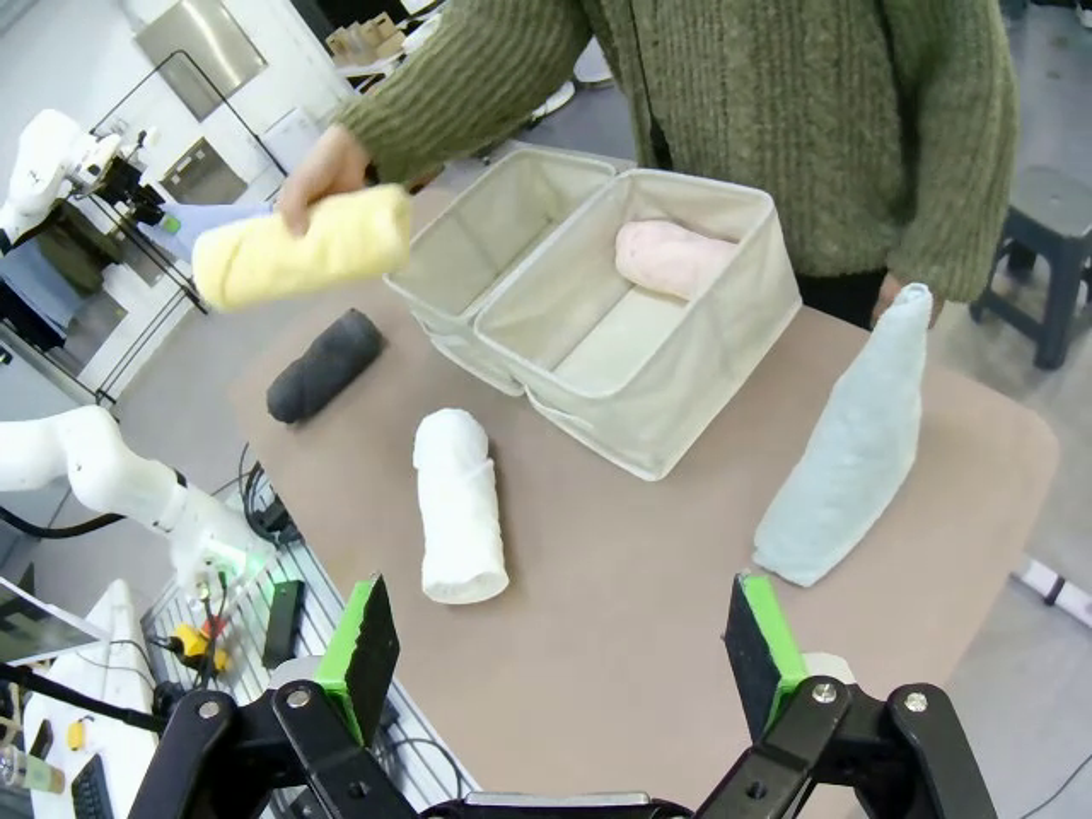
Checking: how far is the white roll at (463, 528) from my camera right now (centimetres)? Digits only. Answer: 59.1
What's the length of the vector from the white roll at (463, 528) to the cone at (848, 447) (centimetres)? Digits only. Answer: 35.7
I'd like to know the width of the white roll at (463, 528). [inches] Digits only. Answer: 3.2
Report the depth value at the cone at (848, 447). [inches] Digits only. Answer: 16.8
